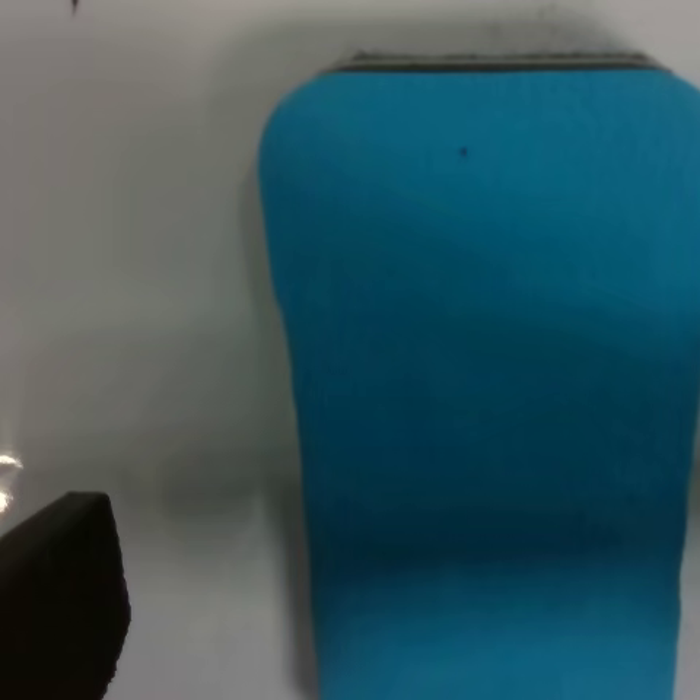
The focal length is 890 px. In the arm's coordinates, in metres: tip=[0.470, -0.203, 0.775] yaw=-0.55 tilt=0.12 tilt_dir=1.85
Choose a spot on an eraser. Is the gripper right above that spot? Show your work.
Eraser: at (489, 366)
Spot straight below the gripper: (493, 497)
Offset right in the picture ≈ -0.001 m
Offset up in the picture ≈ 0.029 m
Picture right, in the arm's axes = (cos(yaw), sin(yaw)) = (cos(-0.55), sin(-0.55)) = (0.853, -0.523)
Picture up, in the arm's axes = (-sin(yaw), cos(yaw)) = (0.523, 0.853)
Move = offset right × picture right + offset up × picture up = -0.001 × (0.853, -0.523) + 0.029 × (0.523, 0.853) = (0.014, 0.025) m
New position = tip + move = (0.470, -0.203) + (0.014, 0.025) = (0.484, -0.178) m
Distance to move = √(0.014² + 0.025²) = 0.029 m
Lined up (within 0.02 m)? 0.029 ≥ 0.02, so no
